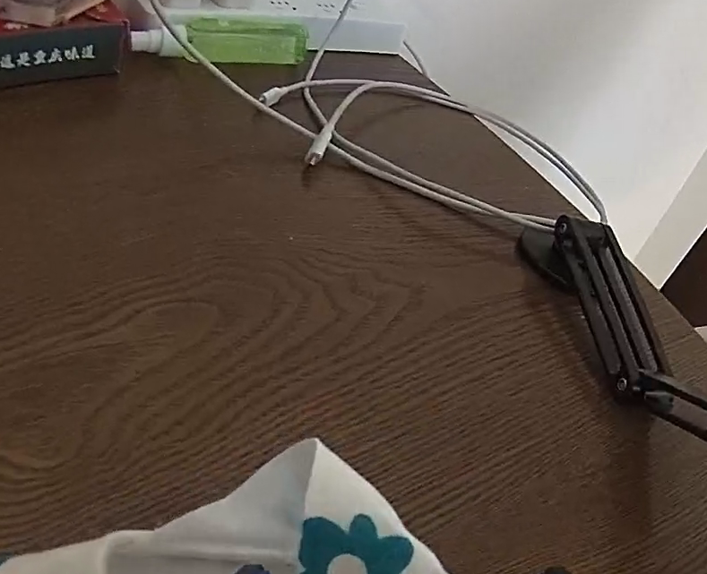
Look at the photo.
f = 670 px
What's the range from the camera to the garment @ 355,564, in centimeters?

14.7

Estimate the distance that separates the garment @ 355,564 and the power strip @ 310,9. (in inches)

18.1

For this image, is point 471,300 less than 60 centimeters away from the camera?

Yes

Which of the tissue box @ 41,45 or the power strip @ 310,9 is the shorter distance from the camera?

tissue box

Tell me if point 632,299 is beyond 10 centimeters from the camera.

Yes

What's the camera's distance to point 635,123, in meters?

0.904

